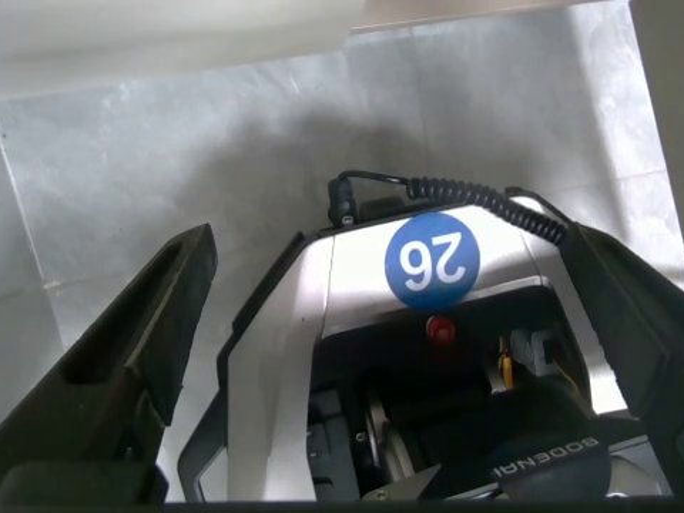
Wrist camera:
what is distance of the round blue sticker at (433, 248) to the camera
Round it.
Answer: 18 inches.
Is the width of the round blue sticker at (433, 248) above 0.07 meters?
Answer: Yep.
